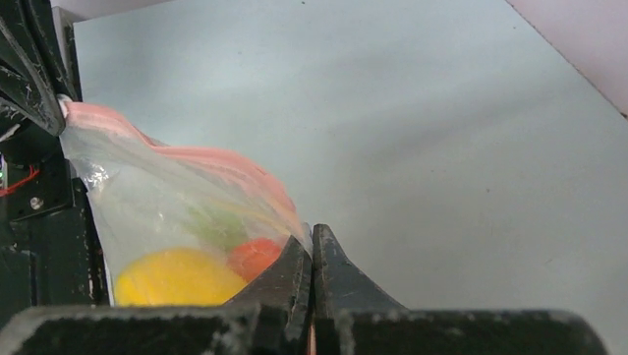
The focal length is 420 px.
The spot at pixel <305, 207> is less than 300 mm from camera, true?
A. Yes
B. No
B.
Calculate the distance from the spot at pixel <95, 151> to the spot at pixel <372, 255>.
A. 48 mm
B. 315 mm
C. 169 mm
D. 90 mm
B.
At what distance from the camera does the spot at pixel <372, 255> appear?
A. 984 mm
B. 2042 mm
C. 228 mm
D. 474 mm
D.
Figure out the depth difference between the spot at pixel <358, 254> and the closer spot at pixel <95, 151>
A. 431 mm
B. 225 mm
B.
